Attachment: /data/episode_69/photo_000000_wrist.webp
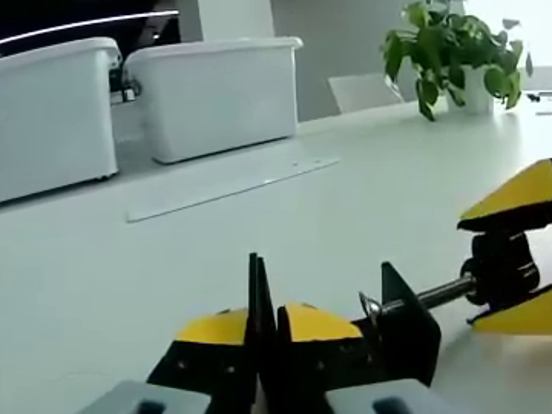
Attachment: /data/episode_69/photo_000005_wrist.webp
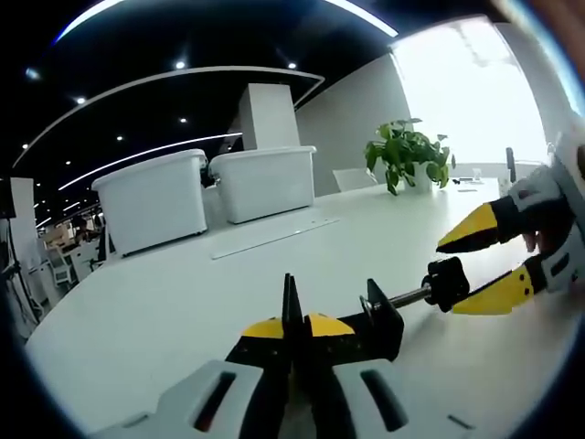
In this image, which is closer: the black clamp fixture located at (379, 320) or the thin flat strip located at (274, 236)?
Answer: the black clamp fixture
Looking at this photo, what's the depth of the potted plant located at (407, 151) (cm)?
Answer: around 63.0 centimetres
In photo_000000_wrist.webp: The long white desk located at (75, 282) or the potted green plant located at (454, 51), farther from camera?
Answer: the potted green plant
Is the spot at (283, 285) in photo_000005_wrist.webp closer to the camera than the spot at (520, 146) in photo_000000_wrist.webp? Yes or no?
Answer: yes
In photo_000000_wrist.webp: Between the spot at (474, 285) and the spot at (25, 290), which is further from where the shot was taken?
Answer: the spot at (25, 290)
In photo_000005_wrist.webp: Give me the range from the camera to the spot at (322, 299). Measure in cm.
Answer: around 16.8 centimetres
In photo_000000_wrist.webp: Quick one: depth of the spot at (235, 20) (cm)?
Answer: around 254.5 centimetres
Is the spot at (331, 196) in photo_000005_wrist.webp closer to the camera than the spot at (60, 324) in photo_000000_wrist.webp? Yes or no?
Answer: no
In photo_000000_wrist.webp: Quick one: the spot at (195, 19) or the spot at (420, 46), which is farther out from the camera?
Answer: the spot at (195, 19)
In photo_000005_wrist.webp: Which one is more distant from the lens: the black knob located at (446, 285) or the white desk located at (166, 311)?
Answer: the white desk
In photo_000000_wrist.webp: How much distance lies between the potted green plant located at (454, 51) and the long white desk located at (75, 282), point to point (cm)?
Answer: around 79.9 centimetres
